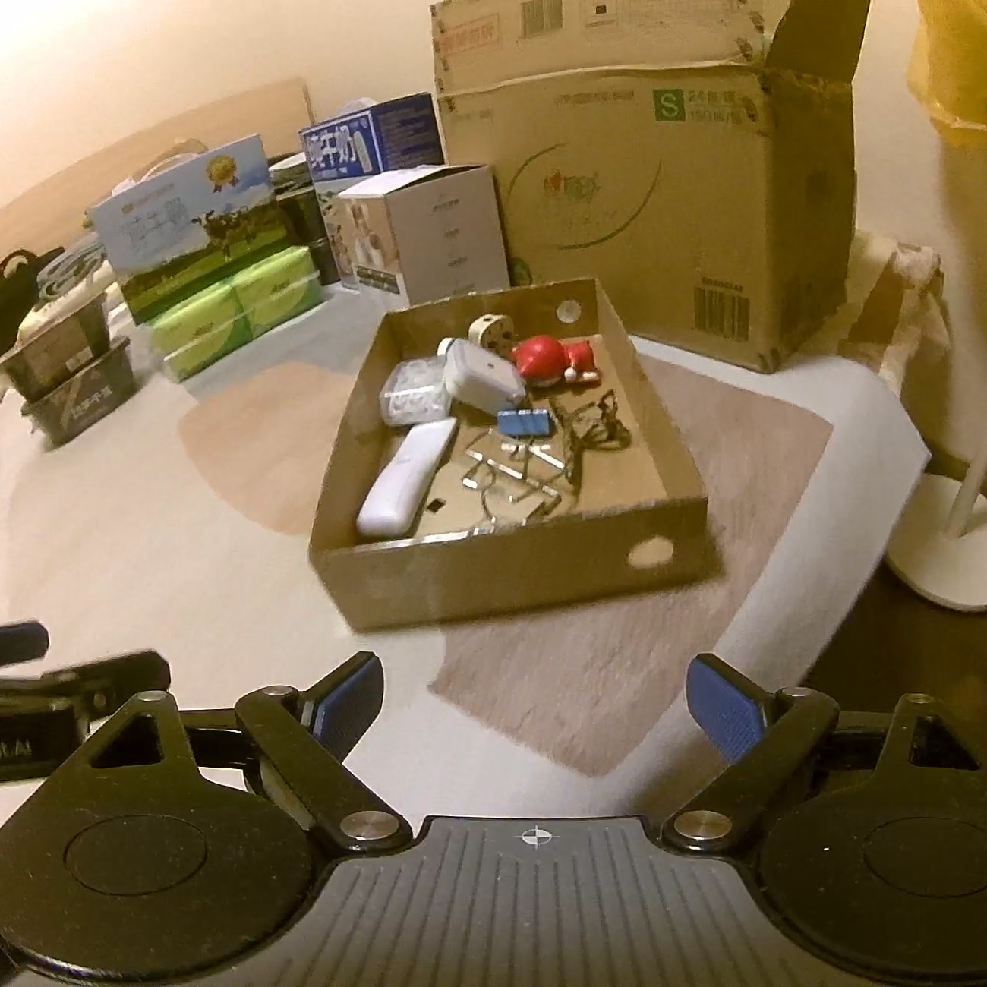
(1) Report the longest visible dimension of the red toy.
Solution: 0.068 m
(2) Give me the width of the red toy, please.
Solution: 0.041 m
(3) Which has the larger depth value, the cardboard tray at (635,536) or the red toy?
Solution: The red toy
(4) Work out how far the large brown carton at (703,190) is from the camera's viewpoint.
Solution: 0.388 m
